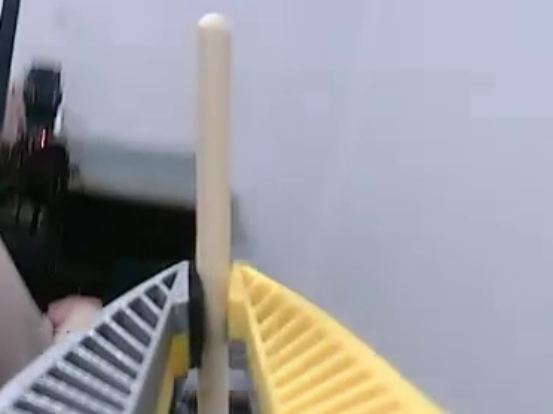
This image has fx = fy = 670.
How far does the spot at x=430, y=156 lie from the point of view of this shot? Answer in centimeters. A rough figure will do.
It's 113 centimeters away.
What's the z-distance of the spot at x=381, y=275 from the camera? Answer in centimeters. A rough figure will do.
Maybe 124 centimeters.
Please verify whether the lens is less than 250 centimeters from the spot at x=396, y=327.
Yes
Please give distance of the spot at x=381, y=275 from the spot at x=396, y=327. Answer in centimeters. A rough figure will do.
Around 10 centimeters.
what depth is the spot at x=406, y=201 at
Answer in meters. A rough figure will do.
I'd say 1.18 meters.
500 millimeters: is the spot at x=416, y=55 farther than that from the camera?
Yes
